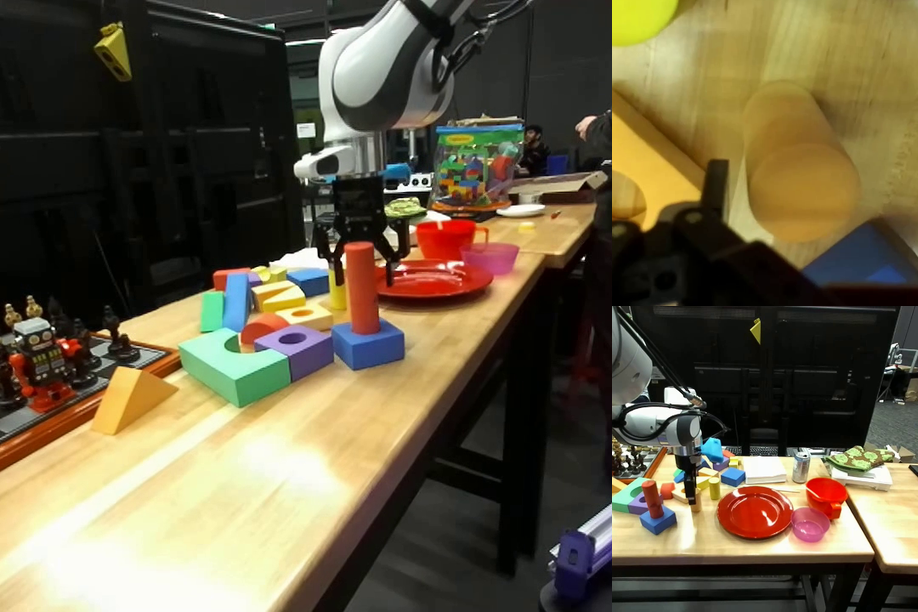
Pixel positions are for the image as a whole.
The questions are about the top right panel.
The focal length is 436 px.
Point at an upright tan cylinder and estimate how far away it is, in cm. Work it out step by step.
Location: (805, 195)
Edge pixels: (748, 188), (835, 136)
Apparent size = sqrt((835 - 748)**2 + (188 - 136)**2) = 101 px
Physical size ~ 3.5 cm
Distance from the camera = focal length * physical size / apparent size = 436 * 3.5 / 101 = 15.1 cm
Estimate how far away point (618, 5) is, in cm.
12.5
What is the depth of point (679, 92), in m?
0.21
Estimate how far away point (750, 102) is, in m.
0.21
